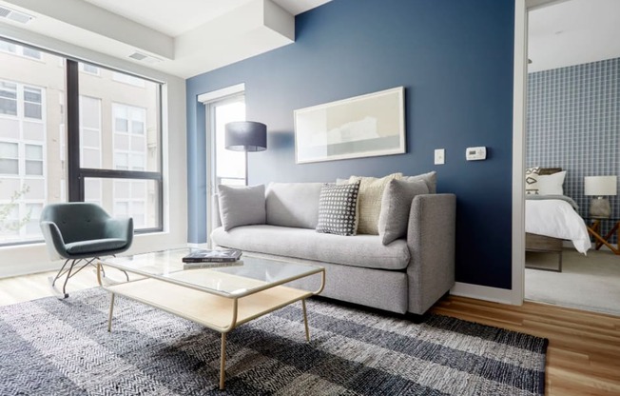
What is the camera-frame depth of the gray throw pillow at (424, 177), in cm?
239.1
